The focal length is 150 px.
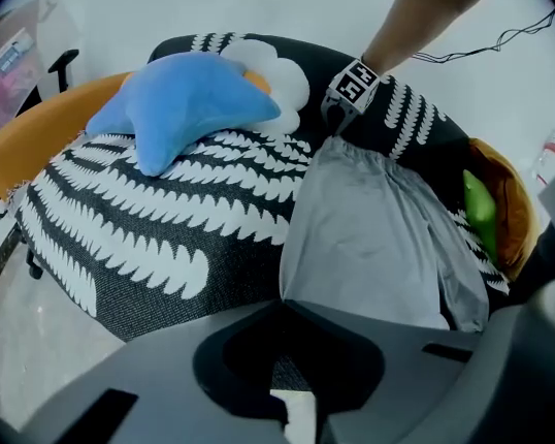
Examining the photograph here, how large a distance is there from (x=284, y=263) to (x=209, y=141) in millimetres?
245

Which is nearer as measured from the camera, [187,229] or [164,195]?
[187,229]

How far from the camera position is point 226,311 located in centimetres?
12.1

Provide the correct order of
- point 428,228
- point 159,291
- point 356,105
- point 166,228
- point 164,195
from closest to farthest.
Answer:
point 159,291, point 166,228, point 164,195, point 428,228, point 356,105

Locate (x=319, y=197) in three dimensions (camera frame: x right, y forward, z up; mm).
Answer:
(59, 213, 34)

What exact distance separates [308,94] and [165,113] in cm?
37.0

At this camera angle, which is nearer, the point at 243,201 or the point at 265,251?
the point at 265,251

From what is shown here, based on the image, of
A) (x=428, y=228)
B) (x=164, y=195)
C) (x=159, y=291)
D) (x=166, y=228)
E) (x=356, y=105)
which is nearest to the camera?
(x=159, y=291)

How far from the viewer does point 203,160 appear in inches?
8.35

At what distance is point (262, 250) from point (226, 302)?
56 mm

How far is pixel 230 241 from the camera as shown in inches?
5.69

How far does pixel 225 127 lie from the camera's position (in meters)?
0.252

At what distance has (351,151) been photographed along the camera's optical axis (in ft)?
1.309

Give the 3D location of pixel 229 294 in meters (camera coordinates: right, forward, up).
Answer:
(-0.040, 0.119, -0.060)

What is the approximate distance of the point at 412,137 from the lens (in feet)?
1.232

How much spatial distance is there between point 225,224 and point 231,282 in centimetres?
5.8

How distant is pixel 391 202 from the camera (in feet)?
0.825

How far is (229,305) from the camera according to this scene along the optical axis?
0.383 ft

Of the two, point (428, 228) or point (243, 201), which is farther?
point (428, 228)

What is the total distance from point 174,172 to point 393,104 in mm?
592

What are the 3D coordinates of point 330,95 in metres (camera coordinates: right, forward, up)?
(0.120, 0.291, 0.293)

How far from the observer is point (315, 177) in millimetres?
243

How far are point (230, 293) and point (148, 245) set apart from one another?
95mm
